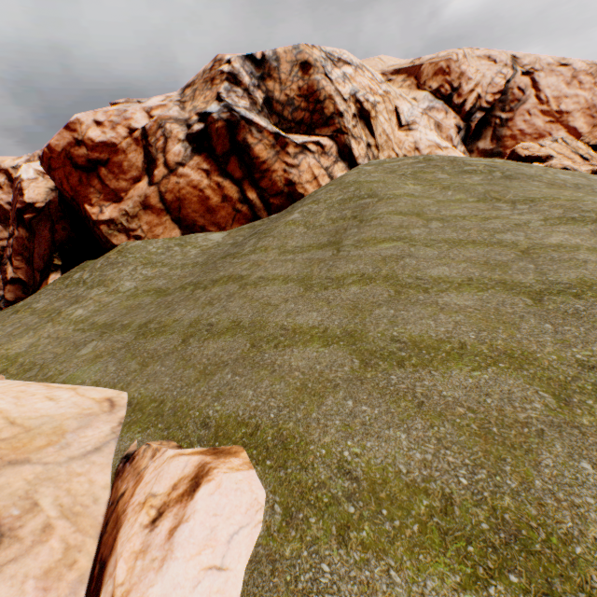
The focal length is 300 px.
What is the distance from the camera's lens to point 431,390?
505 centimetres

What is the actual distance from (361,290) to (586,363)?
5.15 meters

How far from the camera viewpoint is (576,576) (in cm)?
280

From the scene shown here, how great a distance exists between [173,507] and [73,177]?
30227 mm

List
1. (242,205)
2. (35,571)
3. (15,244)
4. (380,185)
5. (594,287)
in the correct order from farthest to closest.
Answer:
1. (15,244)
2. (242,205)
3. (380,185)
4. (594,287)
5. (35,571)

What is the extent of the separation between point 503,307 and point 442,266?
2689 millimetres

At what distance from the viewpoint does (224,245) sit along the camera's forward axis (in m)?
20.7

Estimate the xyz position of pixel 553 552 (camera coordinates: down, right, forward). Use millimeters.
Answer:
(2533, 2542, 2975)

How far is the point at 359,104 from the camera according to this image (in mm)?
26875

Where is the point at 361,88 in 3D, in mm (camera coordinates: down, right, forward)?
(-19126, 5725, 27141)

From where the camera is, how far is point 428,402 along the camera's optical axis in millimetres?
4848

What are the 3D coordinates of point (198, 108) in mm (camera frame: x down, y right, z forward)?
(-15392, -8131, 24203)

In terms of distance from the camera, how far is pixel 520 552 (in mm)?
3047

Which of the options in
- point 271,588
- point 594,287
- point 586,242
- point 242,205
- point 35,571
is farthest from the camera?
point 242,205

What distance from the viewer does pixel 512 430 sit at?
414cm

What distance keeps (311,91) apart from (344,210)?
14.8 meters

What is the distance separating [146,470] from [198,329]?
5.42 metres

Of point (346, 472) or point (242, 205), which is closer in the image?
point (346, 472)

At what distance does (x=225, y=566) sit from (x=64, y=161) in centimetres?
3153

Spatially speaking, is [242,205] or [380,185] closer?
[380,185]

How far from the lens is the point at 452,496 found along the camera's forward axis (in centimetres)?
362

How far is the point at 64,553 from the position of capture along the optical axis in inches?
163

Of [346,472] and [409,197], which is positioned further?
[409,197]
